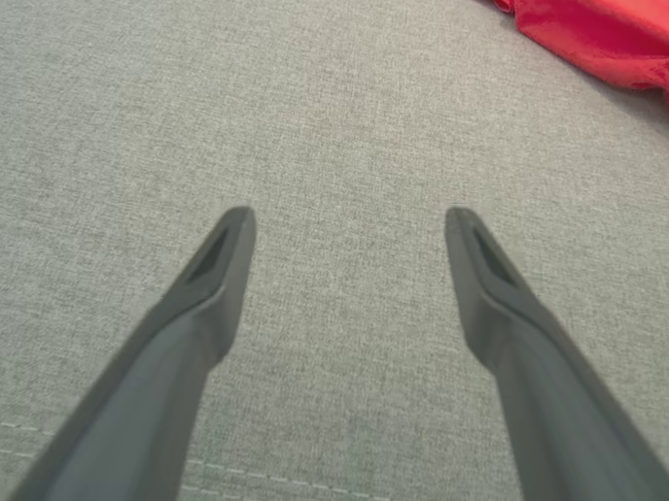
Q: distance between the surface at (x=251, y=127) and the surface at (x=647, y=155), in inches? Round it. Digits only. 8
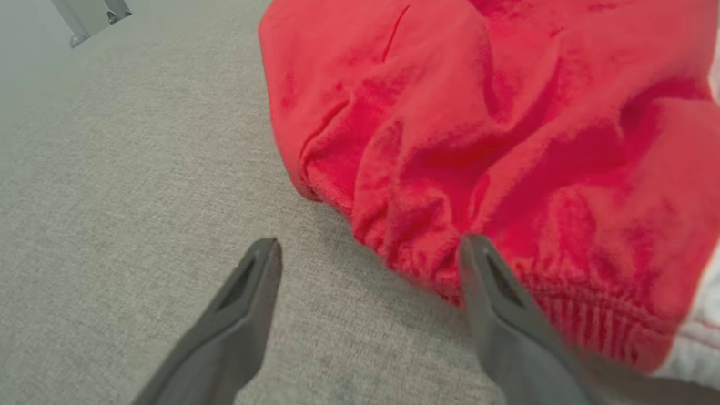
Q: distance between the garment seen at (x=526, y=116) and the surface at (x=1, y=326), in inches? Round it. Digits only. 10
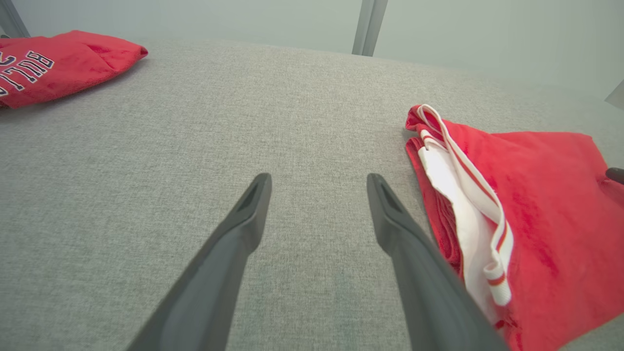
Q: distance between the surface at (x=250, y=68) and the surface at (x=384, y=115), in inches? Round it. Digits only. 7
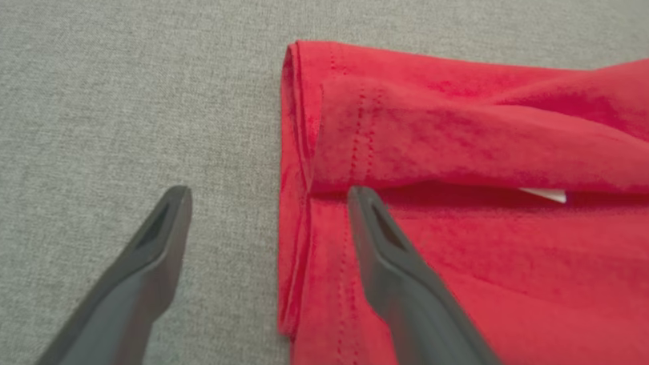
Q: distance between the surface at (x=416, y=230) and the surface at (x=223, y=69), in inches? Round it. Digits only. 4
